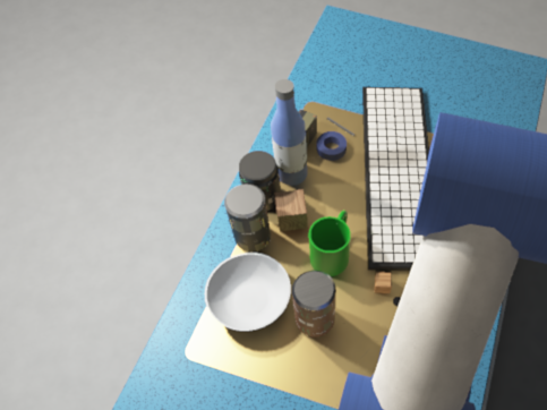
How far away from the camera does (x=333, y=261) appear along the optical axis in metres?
0.914

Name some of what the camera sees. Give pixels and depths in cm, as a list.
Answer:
- jar (261, 174): 96.8 cm
- mug (330, 239): 98.6 cm
- cube (383, 282): 91.8 cm

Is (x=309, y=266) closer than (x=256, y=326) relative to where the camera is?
No

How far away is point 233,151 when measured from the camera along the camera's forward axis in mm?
2049

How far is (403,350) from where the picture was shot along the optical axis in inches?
17.56

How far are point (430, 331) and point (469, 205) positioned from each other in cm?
10.7

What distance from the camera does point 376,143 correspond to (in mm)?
1096

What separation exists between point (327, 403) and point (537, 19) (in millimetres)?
2147

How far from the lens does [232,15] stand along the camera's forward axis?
2.457m

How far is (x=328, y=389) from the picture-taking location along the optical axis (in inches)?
33.66

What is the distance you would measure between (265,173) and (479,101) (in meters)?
0.523

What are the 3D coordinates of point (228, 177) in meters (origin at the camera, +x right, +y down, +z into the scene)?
(-0.155, -0.096, 1.987)

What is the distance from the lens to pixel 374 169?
41.77 inches

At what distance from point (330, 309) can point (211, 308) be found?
201mm

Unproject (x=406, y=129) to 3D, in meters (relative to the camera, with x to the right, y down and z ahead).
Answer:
(0.269, -0.154, 1.112)

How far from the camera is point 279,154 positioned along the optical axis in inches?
39.67
